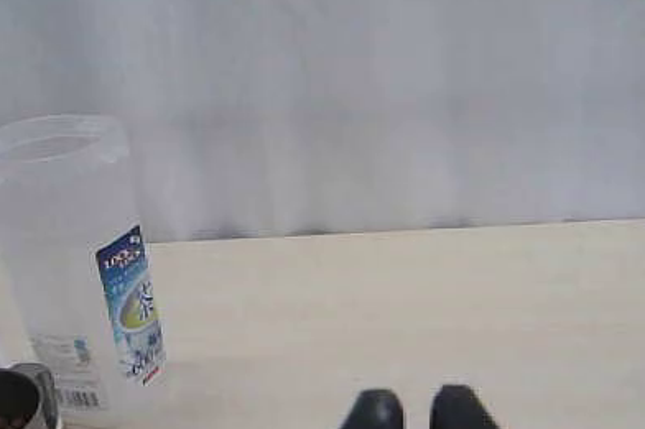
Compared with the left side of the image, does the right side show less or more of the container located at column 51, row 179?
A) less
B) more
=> A) less
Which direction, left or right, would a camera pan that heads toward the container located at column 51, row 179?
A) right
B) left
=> B) left
